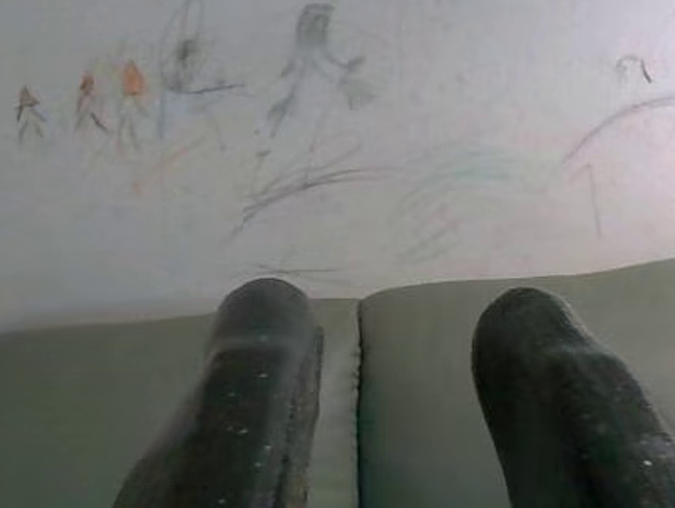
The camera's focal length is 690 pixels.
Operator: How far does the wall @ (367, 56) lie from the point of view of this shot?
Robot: 92.1 centimeters
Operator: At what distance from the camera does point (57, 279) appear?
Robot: 95.9 centimeters
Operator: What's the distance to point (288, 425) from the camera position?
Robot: 6.6 centimeters
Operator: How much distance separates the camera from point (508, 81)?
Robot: 90.7 centimeters
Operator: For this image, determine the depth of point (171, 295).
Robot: 94.7 centimeters
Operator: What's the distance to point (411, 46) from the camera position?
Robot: 91.6 centimeters
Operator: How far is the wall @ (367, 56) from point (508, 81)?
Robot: 19.1 centimeters
